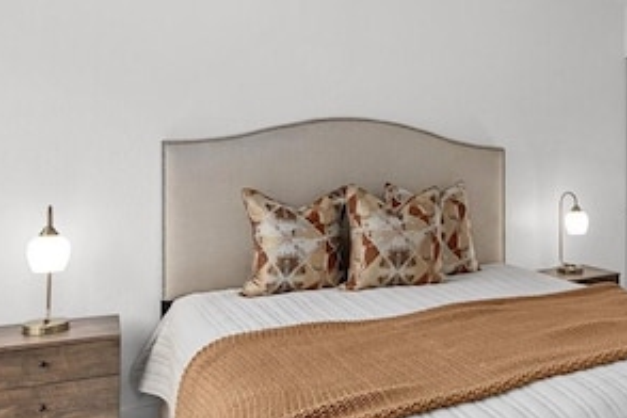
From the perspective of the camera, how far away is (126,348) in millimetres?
3261

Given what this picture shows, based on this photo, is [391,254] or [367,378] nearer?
[367,378]

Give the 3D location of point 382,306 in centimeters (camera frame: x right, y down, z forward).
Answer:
(29, 39, 264)

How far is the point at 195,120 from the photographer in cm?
329

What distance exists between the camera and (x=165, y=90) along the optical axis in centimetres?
325

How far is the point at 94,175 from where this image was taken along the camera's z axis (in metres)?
3.18

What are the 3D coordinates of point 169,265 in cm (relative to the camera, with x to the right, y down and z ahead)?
(-63, 26, 323)

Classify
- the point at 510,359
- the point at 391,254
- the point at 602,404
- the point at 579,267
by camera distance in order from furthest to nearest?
the point at 579,267
the point at 391,254
the point at 510,359
the point at 602,404

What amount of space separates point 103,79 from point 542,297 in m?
2.19

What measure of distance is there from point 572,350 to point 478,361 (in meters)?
0.30

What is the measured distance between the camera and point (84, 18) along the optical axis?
10.3 ft

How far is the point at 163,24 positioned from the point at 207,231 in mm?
1000

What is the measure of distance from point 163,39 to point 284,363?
6.26 ft

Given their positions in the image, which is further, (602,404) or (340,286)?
(340,286)

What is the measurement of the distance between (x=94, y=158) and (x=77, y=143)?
9 cm

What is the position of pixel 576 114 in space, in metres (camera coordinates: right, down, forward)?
(1.75, -0.63, 4.03)

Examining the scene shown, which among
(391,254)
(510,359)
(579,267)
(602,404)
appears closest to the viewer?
(602,404)

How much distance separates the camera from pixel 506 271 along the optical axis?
3.31m

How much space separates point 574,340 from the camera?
1.95m

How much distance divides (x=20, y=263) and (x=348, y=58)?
5.93ft

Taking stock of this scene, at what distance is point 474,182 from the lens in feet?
12.1

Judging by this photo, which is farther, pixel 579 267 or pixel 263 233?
pixel 579 267

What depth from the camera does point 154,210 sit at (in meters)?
3.25
